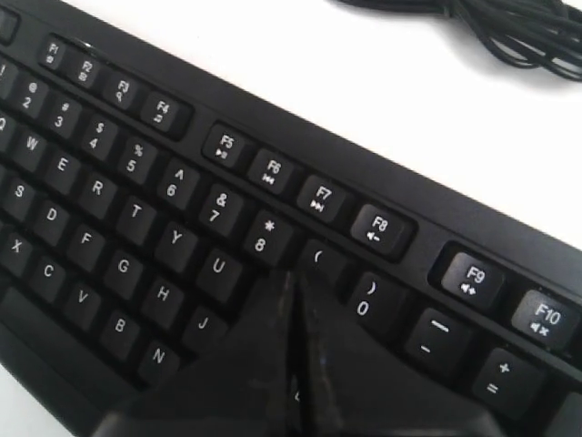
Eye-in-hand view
<question>What is the direct line distance between the spot at (x=275, y=157) and the spot at (x=547, y=308) (inches)? A rough figure will do.</question>
<answer>about 3 inches</answer>
<question>What is the direct line distance between the spot at (x=417, y=321) and the spot at (x=111, y=259) (inches)? A rough figure will do.</question>
<answer>about 4 inches</answer>
<question>What is the direct line distance between the spot at (x=509, y=302) and the spot at (x=206, y=113) (inches)? A rough figure will do.</question>
<answer>about 4 inches</answer>
<question>Need depth of the spot at (x=275, y=157) from the camera. I need it in inches. A rough figure will do.</question>
<answer>about 6 inches</answer>
<question>At what distance from the camera does the spot at (x=206, y=113) appear (inches)? A rough figure will do.</question>
<answer>about 6 inches</answer>
<question>Which is the closer of the two, the spot at (x=111, y=259) or the spot at (x=509, y=302)?</question>
<answer>the spot at (x=509, y=302)</answer>
<question>What depth does the camera see the spot at (x=547, y=308) at (inches)? A rough figure will do.</question>
<answer>about 5 inches</answer>
